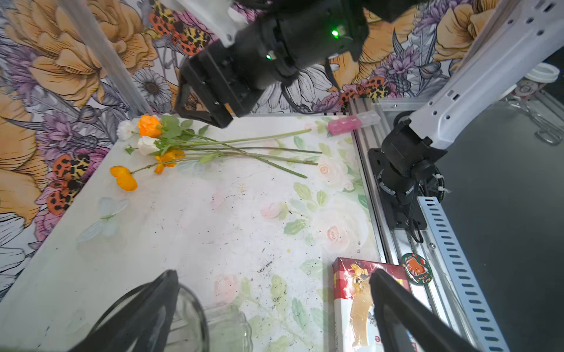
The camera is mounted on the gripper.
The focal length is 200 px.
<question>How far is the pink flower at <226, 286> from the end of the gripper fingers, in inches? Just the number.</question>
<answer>12.4</answer>
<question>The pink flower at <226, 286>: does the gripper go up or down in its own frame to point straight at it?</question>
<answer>down</answer>
